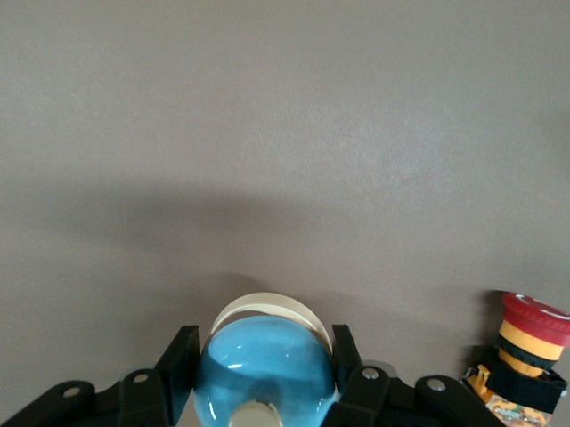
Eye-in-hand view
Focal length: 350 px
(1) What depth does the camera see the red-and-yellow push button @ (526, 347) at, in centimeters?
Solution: It's 17.8 centimeters away.
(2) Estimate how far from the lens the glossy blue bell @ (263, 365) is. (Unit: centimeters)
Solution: Depth: 12.0 centimeters.
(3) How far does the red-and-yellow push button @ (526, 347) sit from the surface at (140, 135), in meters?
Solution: I get 0.239 meters.
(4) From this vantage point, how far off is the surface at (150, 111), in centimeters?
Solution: I'd say 19.5 centimeters.
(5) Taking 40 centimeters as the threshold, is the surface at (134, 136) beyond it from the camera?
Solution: Nope
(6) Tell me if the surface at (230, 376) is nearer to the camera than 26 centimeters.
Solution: Yep
